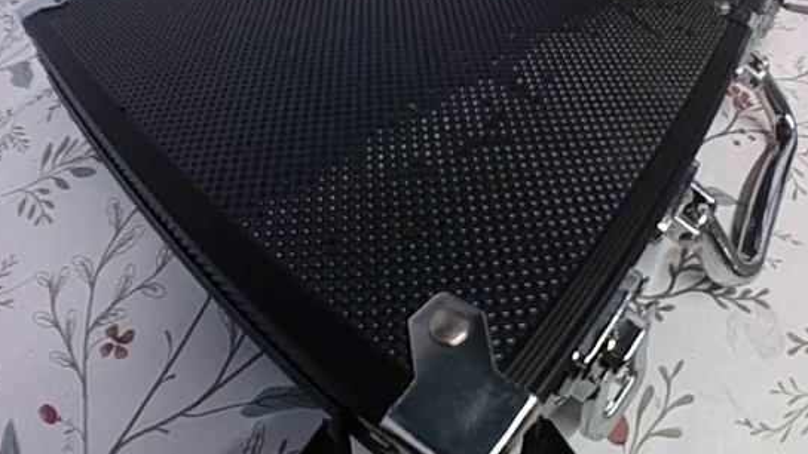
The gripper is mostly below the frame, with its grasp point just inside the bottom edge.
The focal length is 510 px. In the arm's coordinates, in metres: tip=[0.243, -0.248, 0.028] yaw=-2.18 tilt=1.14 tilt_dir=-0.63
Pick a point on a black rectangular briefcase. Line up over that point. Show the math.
Black rectangular briefcase: at (406, 89)
Spot straight below the gripper: (438, 441)
Offset right in the picture ≈ -0.009 m
Offset up in the picture ≈ 0.065 m
Picture right, in the arm's axes = (cos(yaw), sin(yaw)) = (cos(-2.18), sin(-2.18)) = (-0.572, -0.820)
Picture up, in the arm's axes = (-sin(yaw), cos(yaw)) = (0.820, -0.572)
Move = offset right * picture right + offset up * picture up = -0.009 * (-0.572, -0.820) + 0.065 * (0.820, -0.572) = (0.058, -0.030) m
New position = tip + move = (0.243, -0.248) + (0.058, -0.030) = (0.301, -0.278) m
Length of the move = sqrt(0.058^2 + (-0.030)^2) = 0.065 m
Already lined up (within 0.02 m)? 0.065 >= 0.02, so no
